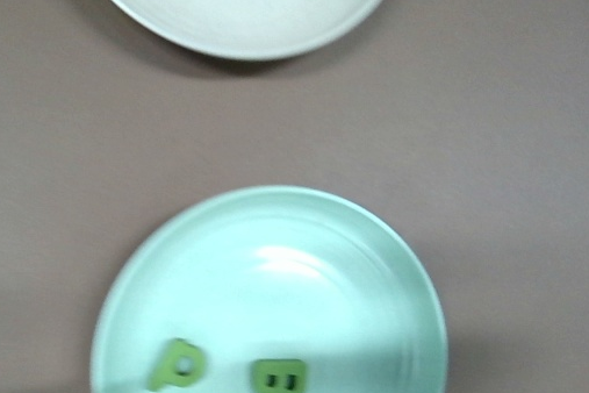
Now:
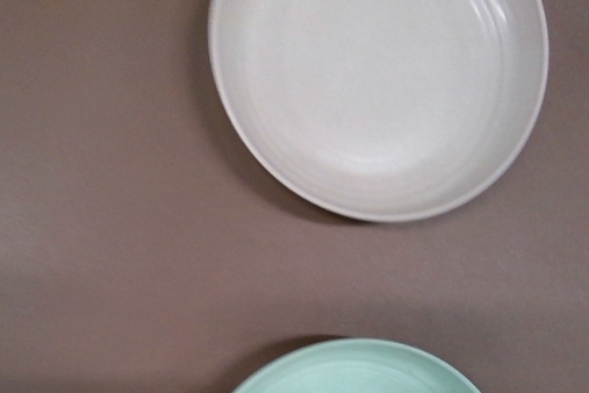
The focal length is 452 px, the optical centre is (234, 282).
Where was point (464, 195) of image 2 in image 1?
[351, 21]
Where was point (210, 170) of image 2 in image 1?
[75, 32]
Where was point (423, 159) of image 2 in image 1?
out of view
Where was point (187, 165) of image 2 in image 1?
[48, 29]
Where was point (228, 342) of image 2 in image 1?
[126, 220]
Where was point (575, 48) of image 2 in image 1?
out of view
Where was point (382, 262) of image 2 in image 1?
[280, 114]
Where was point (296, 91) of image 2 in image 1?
out of view
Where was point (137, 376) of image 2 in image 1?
[34, 269]
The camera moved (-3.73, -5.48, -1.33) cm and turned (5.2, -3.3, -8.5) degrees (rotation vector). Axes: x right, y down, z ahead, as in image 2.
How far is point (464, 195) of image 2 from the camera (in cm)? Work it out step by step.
Same point in image 1: (351, 21)
Lens distortion: small
Corrected for the turn = (351, 21) rotated by (-5.2, 3.3, 8.5) degrees = (407, 90)
Shift in y = 90 - 195 = -105 px
Pixels from centre = 90 - 282 = -192 px
Depth = (focal length · move down - pixels from centre · move ahead) / shift = (452 · (-5.48) - (-192) · (-1.33)) / (-105) = (-2476.96 - 255.36) / (-105) = -2732.32 / (-105) = 26.0 cm
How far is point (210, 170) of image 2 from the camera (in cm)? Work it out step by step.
Same point in image 1: (75, 32)
Lens distortion: small
Corrected for the turn = (75, 32) rotated by (-5.2, 3.3, 8.5) degrees = (143, 69)
Shift in y = 69 - 170 = -101 px
Pixels from centre = 69 - 282 = -213 px
Depth = (focal length · move down - pixels from centre · move ahead) / shift = (452 · (-5.48) - (-213) · (-1.33)) / (-101) = (-2476.96 - 283.29) / (-101) = -2760.25 / (-101) = 27.3 cm
